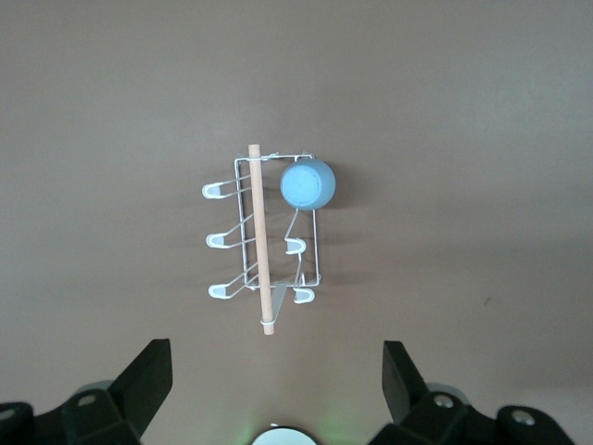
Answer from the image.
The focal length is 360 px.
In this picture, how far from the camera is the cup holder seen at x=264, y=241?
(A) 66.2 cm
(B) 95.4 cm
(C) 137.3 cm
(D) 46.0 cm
D
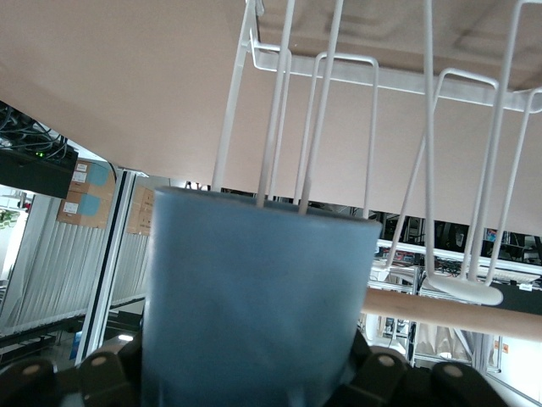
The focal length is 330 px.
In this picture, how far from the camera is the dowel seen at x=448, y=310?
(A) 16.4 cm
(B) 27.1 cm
A
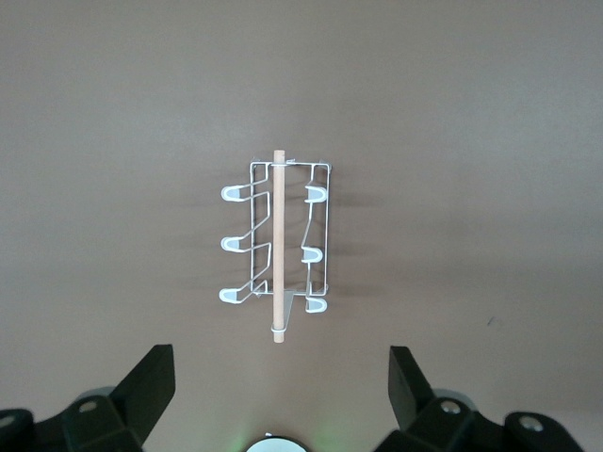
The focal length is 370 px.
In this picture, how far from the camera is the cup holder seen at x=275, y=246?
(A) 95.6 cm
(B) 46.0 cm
B
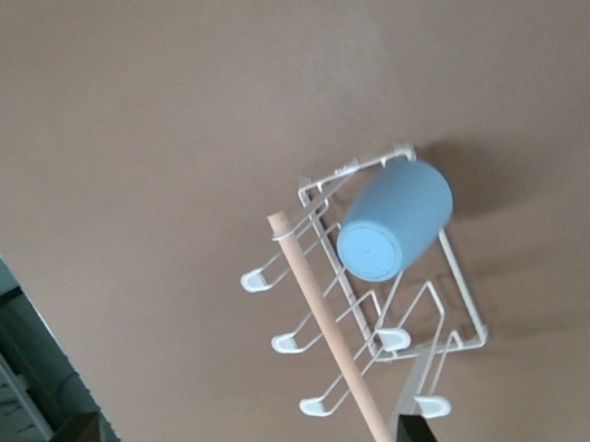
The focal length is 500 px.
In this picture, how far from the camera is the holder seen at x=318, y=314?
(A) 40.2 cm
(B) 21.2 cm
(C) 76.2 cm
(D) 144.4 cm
A
